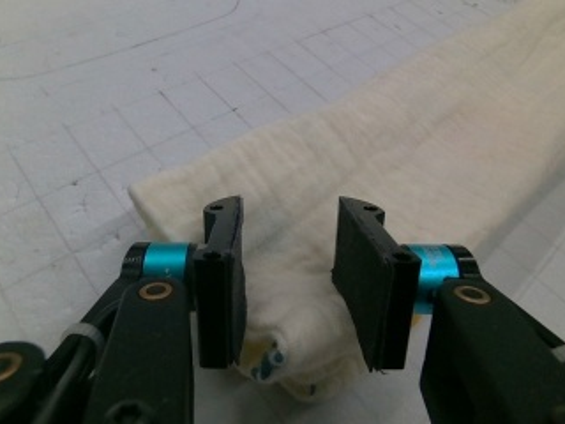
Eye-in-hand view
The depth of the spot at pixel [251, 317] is 88 mm.
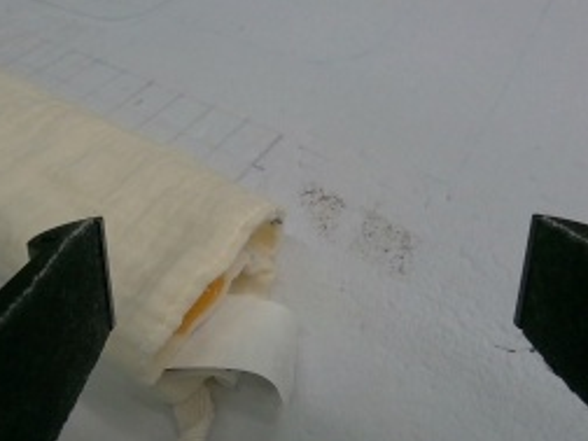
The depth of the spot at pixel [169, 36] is 285 mm.
